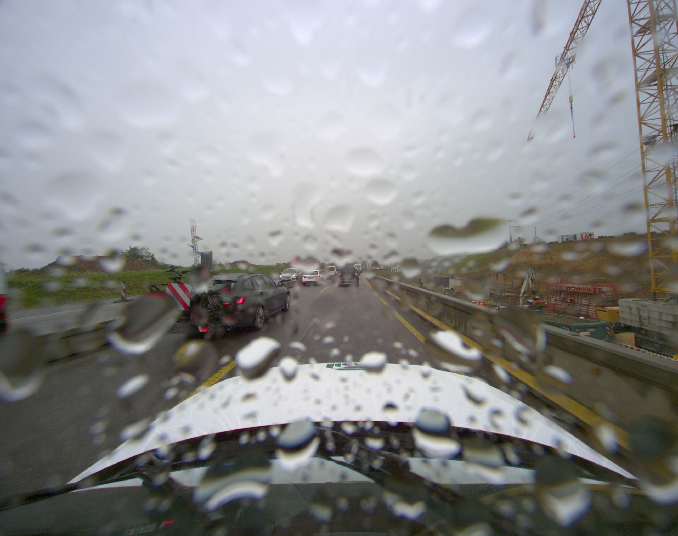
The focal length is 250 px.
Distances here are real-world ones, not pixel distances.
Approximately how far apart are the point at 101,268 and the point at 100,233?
575 millimetres

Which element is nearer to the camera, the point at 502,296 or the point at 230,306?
the point at 230,306

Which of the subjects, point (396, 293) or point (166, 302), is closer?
point (166, 302)

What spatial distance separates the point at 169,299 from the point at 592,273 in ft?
260

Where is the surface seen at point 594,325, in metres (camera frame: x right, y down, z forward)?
(16.46, 3.84, 16.63)

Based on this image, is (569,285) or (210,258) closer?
(210,258)

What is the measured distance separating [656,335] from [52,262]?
32.7m

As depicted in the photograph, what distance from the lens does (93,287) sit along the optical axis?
408 centimetres

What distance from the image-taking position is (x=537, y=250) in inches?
3077

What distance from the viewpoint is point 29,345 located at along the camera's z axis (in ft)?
13.7

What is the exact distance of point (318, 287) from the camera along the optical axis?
874 inches

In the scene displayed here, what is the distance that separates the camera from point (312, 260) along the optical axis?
22204mm

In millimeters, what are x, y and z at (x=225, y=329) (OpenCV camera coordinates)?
(-2250, 1172, 4809)

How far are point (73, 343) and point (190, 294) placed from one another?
2539mm

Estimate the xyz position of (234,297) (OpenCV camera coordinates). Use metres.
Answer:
(-2.22, 0.61, 5.14)

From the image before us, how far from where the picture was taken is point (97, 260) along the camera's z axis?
4122mm

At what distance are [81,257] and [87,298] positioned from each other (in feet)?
2.12

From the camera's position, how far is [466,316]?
15.2ft

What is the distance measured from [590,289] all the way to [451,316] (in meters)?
45.1

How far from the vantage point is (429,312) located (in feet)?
21.6

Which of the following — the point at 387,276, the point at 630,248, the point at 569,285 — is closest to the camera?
the point at 387,276

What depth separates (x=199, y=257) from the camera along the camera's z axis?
4.73m

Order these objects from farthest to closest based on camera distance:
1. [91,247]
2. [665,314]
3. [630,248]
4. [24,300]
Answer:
1. [630,248]
2. [665,314]
3. [24,300]
4. [91,247]
